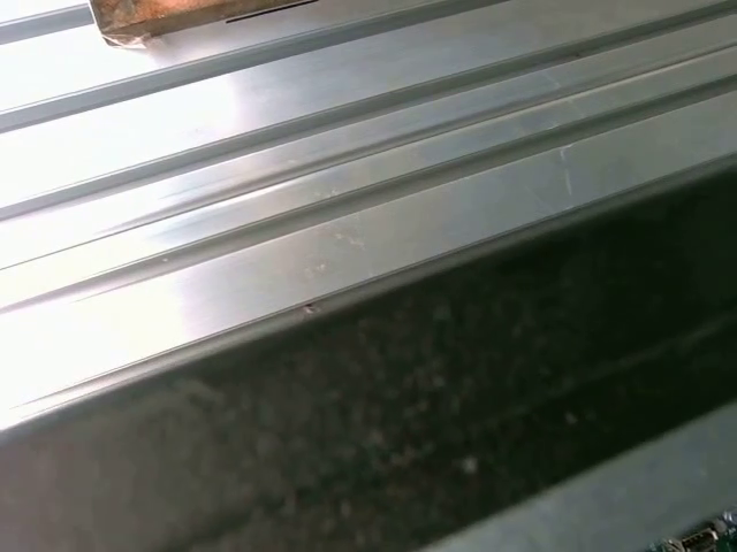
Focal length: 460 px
the spot at (427, 359) z-depth (cm):
16
the spot at (230, 110) observed depth (cm):
20
the spot at (147, 114) distance from lens (cm):
20
camera range to the spot at (339, 61) (cm):
21
distance from the spot at (230, 110) to the spot at (508, 464) (cm):
18
the spot at (410, 155)-the spot at (508, 464) closer to camera:
spot at (508, 464)
the spot at (187, 488) observed depth (cm):
15
